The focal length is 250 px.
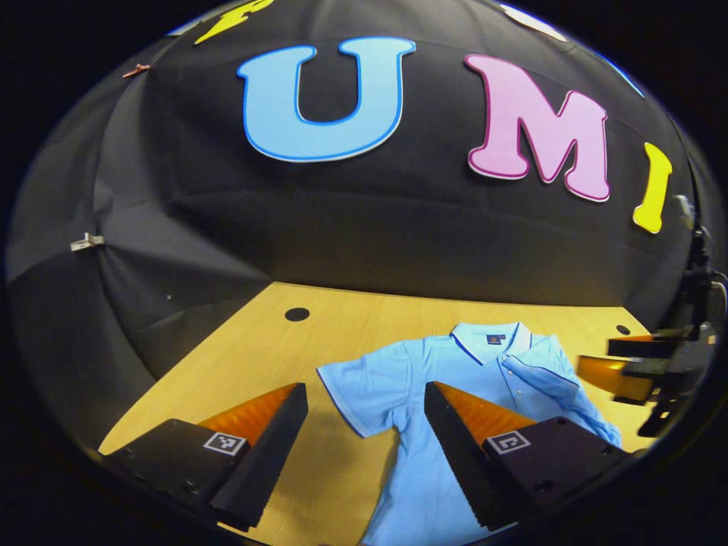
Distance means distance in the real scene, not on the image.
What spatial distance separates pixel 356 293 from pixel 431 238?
0.226m

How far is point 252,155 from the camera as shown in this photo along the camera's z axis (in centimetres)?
37.8

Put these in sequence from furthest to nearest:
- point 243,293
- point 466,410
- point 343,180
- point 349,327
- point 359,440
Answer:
point 243,293
point 349,327
point 343,180
point 359,440
point 466,410

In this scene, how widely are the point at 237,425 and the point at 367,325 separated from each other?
0.374 meters

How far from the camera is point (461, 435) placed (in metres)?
0.078

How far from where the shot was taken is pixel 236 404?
0.826ft

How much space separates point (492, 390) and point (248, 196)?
0.580m

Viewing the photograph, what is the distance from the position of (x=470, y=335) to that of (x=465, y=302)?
12.0 centimetres

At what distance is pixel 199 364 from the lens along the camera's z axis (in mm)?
315

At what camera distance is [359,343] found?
0.401 meters

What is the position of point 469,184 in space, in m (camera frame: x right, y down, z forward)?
(0.176, -0.171, 0.365)

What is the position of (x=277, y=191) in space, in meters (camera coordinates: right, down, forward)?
(-0.165, -0.176, 0.424)

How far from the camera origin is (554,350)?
33.9 centimetres

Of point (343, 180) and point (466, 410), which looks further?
point (343, 180)

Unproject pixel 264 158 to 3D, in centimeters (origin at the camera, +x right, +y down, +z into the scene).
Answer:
(-18.5, -23.9, 38.1)

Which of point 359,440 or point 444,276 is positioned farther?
point 444,276

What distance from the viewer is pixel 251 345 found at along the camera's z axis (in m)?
0.380

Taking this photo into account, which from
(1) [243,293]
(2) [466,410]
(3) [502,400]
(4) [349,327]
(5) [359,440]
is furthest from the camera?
(1) [243,293]

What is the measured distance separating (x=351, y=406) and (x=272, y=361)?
0.153 meters

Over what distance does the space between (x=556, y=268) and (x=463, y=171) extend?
1.067 ft

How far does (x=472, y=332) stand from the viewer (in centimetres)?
43.0

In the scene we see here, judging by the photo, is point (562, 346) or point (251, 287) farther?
point (251, 287)

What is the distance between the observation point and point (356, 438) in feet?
0.728
